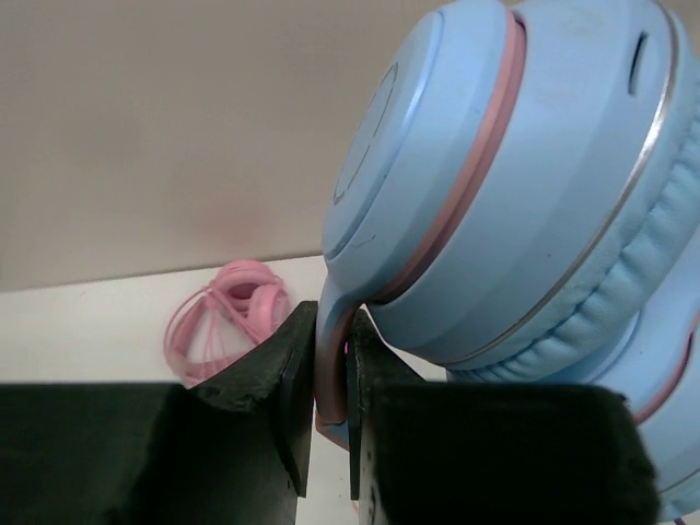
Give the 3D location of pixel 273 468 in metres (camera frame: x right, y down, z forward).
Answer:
(-0.012, 0.032, 0.068)

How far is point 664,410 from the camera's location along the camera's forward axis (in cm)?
9.8

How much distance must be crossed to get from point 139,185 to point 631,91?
0.660 metres

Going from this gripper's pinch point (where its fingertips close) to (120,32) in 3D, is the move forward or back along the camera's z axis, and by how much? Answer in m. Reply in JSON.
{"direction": "forward", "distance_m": 0.312}

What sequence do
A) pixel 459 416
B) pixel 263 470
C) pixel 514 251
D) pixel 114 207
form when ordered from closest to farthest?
pixel 459 416 < pixel 263 470 < pixel 514 251 < pixel 114 207

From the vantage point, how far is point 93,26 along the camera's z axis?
0.450 meters

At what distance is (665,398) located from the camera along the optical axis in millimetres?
98

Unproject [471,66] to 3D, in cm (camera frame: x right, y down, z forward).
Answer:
(2.4, -4.0, 8.6)

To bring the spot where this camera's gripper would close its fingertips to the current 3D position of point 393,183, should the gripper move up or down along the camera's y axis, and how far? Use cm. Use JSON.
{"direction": "up", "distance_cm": 3.5}

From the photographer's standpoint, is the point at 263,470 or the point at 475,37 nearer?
the point at 263,470

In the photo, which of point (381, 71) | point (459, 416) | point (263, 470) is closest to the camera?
point (459, 416)

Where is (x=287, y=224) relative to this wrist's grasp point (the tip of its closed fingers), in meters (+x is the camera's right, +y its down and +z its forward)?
(-0.108, -0.092, 0.630)

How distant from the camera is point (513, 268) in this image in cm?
8.8

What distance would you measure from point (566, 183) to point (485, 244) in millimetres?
19

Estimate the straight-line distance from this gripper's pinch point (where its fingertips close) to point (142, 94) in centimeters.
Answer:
50.1

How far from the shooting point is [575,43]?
83 mm

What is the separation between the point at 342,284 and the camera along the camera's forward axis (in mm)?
110

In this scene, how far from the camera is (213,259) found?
2.620 ft

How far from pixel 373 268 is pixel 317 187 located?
640 mm

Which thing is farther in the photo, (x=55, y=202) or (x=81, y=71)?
(x=55, y=202)

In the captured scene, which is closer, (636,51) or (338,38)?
(636,51)

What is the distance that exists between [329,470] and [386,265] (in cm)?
59.8

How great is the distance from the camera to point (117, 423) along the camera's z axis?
3.2 centimetres

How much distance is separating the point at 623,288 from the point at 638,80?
4.1 centimetres

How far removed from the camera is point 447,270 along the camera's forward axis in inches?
3.69

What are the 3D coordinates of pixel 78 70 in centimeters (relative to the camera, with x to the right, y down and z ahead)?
(-30.7, -22.2, 48.0)

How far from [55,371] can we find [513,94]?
2.505ft
